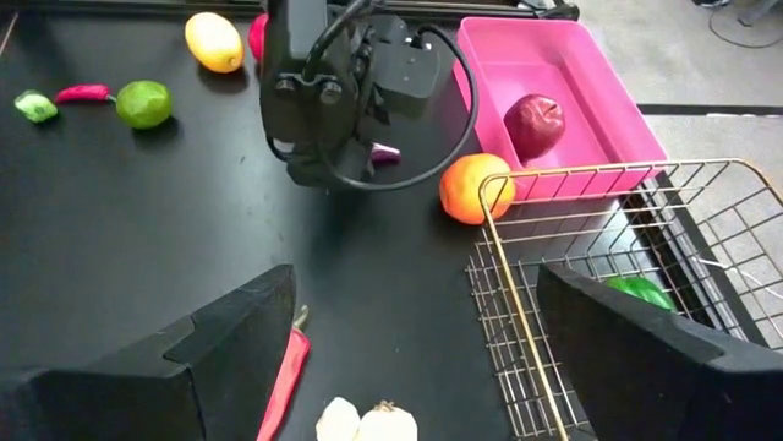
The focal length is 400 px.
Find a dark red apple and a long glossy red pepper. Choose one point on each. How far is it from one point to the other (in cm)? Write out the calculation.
Dark red apple: at (534, 120), depth: about 42.6 cm
Long glossy red pepper: at (86, 92), depth: about 42.5 cm
Difference across the image: about 48.2 cm
Depth difference = 42.6 - 42.5 = 0.1 cm
Total distance = sqrt(difference across the image^2 + depth difference^2) = sqrt(48.2^2 + 0.1^2) = 48.2 cm
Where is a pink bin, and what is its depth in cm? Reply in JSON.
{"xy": [531, 55], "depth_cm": 58.0}
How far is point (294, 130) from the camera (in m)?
0.259
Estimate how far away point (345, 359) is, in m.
0.343
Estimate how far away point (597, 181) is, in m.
0.430
